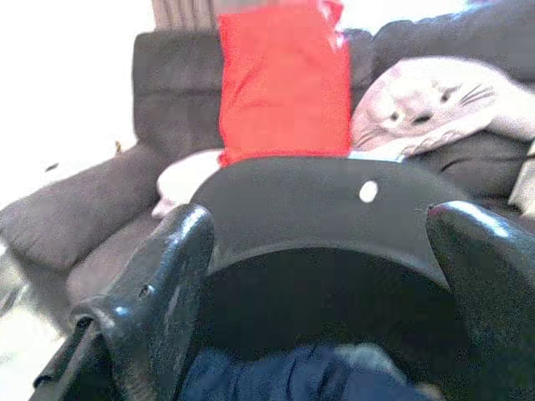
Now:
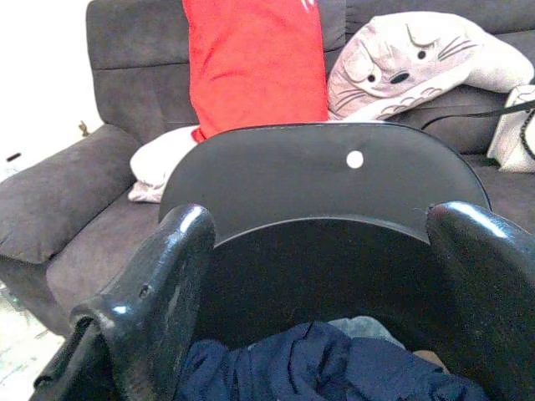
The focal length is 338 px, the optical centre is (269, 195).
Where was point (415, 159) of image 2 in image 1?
[426, 197]
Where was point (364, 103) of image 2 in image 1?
[385, 141]
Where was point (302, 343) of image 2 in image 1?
[302, 366]
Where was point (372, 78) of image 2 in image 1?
[394, 118]
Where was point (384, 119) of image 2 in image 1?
[404, 158]
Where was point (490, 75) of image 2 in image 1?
[511, 123]
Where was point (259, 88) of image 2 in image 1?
[285, 120]
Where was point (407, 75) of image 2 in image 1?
[428, 117]
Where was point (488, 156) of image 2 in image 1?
[510, 202]
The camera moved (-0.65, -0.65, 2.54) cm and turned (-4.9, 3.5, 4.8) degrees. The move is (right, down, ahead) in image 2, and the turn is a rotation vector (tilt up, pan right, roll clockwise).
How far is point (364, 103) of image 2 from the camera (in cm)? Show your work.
Match in image 1: (385, 141)
Lens distortion: small
Corrected for the turn = (385, 141) rotated by (4.9, -3.5, -4.8) degrees = (358, 103)
Parallax in x = 358 − 364 = -6 px, too small to triangulate
Estimated depth ≈ 88.2 cm
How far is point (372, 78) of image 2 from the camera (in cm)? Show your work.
Match in image 1: (394, 118)
Lens distortion: small
Corrected for the turn = (394, 118) rotated by (4.9, -3.5, -4.8) degrees = (366, 79)
Parallax in x = 366 − 372 = -6 px, too small to triangulate
Estimated depth ≈ 84.0 cm
